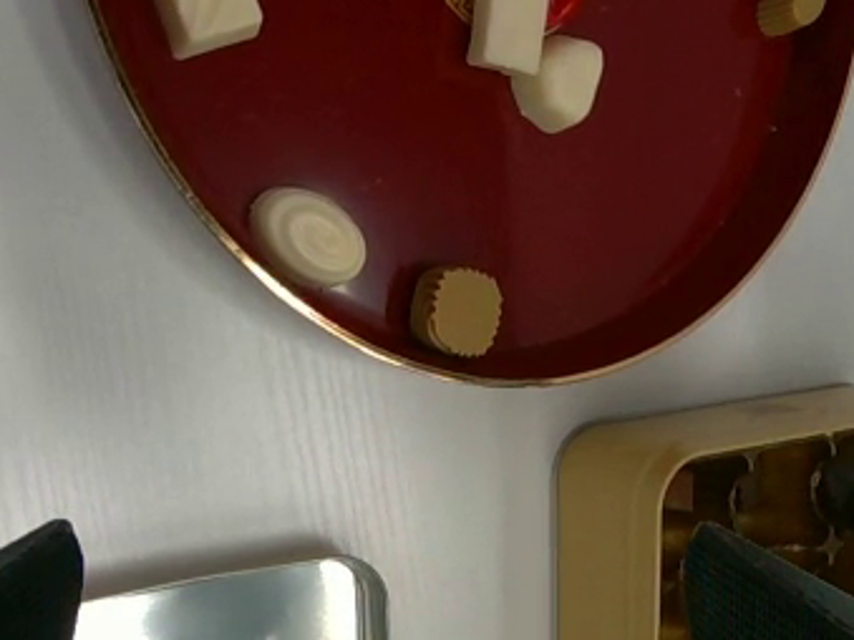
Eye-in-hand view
What lateral direction should the gripper take to retreat from the plate @ (x=615, y=228)? left
Would 50 centimetres of travel straight ahead put the fingertips short of the plate @ (x=615, y=228)? Yes or no? no
